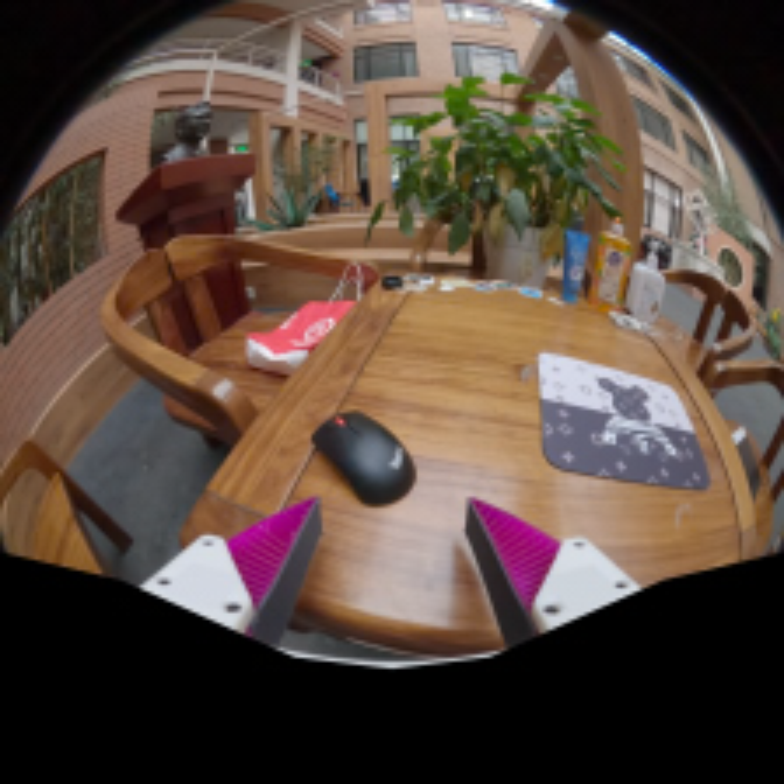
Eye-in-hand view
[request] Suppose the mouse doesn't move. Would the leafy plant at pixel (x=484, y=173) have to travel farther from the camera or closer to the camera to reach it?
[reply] closer
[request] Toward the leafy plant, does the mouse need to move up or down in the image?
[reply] up
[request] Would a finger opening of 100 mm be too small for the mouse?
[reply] no
